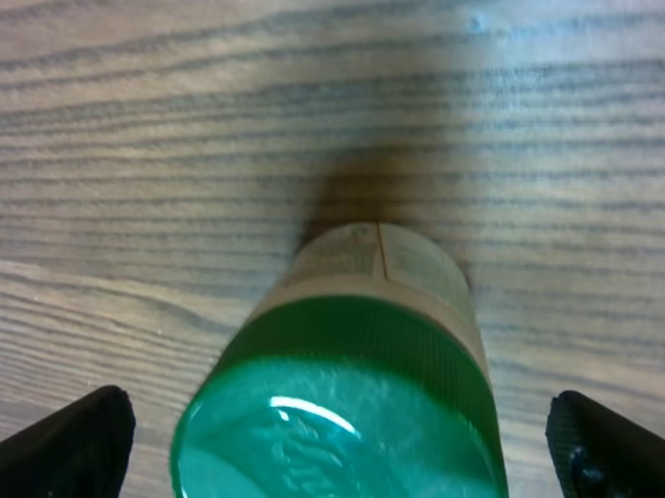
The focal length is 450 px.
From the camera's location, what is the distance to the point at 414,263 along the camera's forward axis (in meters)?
0.122

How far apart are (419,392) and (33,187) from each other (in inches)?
6.68

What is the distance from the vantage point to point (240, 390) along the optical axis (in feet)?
0.257

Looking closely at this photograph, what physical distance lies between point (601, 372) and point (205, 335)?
148 millimetres

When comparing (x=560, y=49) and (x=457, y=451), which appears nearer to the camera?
(x=457, y=451)

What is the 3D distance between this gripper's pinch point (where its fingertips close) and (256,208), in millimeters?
86

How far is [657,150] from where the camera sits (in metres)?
0.129

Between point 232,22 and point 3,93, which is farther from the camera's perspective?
point 3,93

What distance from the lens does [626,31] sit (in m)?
0.122

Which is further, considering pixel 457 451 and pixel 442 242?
pixel 442 242

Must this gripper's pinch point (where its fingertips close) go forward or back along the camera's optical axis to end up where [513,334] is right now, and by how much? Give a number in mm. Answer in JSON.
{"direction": "forward", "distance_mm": 62}

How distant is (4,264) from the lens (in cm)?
18.9

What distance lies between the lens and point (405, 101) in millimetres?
139

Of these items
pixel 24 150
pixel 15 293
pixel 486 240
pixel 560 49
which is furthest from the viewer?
pixel 15 293

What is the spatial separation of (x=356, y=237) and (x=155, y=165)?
0.080 m

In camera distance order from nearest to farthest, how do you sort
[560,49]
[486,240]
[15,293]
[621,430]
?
1. [621,430]
2. [560,49]
3. [486,240]
4. [15,293]

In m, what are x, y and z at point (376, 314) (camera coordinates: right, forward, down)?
(0.009, 0.090, 0.013)

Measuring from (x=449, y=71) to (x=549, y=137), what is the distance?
36 mm

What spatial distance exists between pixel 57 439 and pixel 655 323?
0.168 meters

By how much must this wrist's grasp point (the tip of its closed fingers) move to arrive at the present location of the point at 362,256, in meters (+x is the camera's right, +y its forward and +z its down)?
(0.006, 0.023, -0.032)

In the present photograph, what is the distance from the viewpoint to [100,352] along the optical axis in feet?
0.639

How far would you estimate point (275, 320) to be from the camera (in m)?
0.092

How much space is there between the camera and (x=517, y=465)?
0.174 metres

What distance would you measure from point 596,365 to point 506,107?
0.312 ft

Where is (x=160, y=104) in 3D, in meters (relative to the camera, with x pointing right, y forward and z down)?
(-0.059, 0.154, -0.049)

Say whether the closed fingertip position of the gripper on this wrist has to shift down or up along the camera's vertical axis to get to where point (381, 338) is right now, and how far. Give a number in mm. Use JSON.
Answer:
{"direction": "up", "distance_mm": 18}

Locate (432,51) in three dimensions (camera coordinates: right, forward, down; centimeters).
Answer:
(3.0, 13.3, -5.9)
